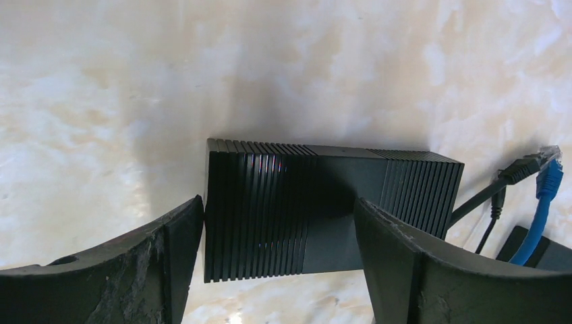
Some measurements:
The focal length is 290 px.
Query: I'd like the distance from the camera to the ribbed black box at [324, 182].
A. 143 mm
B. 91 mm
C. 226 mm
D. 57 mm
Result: A
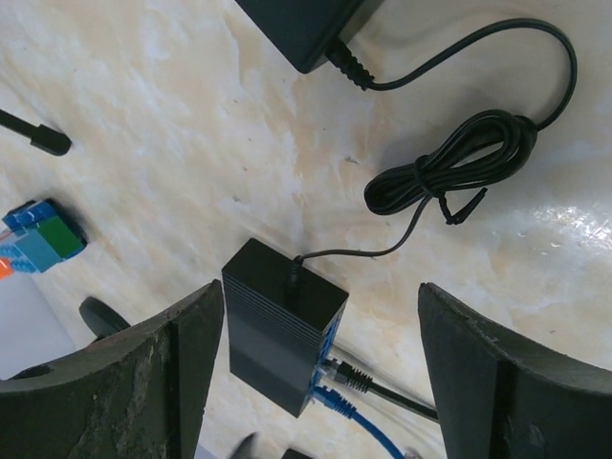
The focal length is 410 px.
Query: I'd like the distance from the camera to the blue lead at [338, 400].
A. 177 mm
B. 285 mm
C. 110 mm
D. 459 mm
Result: B
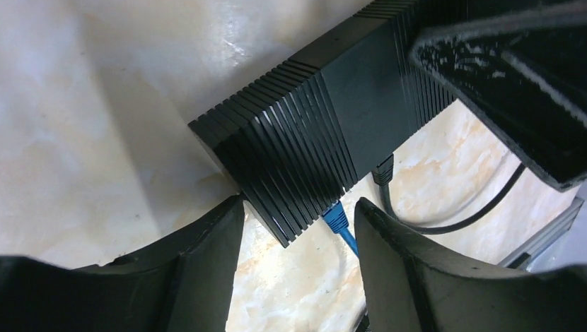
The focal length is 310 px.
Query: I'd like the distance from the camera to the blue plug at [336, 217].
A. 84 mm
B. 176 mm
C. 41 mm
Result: B
